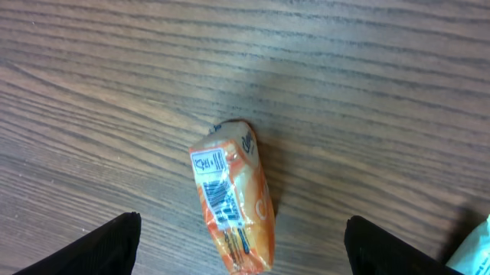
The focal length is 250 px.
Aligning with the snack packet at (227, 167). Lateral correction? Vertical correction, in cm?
Left by 0.7 cm, up by 0.9 cm.
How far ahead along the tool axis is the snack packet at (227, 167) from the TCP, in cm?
2.9 cm.
